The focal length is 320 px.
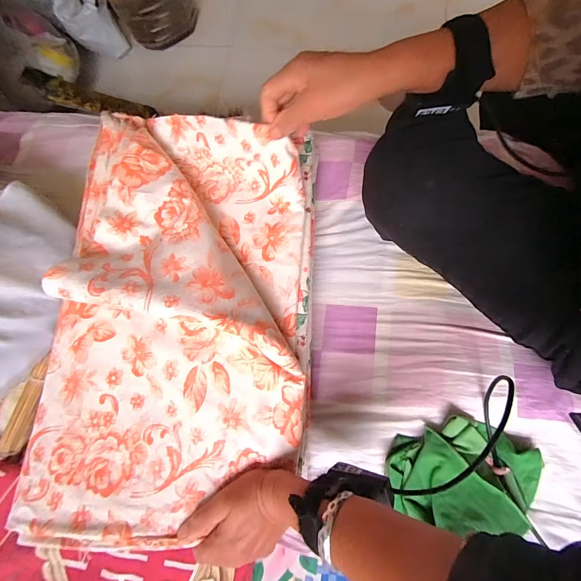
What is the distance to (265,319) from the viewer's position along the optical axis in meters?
0.362

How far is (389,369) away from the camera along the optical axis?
429 millimetres

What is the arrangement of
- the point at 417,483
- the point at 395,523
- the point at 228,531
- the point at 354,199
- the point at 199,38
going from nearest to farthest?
the point at 395,523
the point at 228,531
the point at 417,483
the point at 354,199
the point at 199,38

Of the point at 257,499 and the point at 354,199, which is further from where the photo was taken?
the point at 354,199

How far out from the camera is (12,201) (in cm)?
40.0

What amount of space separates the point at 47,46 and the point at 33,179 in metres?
0.924

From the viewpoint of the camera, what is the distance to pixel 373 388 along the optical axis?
1.404 ft

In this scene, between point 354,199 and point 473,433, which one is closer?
point 473,433

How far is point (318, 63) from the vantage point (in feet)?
0.939

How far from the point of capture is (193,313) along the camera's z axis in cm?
33.7

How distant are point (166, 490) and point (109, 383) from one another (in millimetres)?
134

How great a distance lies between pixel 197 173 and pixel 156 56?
1116 mm

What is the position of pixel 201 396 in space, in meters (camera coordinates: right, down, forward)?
(-0.101, 0.119, 0.378)

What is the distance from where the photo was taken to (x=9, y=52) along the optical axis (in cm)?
105.9

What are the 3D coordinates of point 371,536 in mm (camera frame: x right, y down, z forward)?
(65, 193, 264)

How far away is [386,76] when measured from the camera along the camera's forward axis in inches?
11.19

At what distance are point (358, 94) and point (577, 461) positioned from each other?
0.489 meters

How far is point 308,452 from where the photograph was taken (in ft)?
1.457

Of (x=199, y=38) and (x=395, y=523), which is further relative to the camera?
(x=199, y=38)

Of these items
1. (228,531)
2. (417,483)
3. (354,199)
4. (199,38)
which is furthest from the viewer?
(199,38)

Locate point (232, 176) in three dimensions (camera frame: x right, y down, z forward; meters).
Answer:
(-0.078, -0.156, 0.429)

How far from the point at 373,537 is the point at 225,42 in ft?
4.915

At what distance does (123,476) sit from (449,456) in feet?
1.217
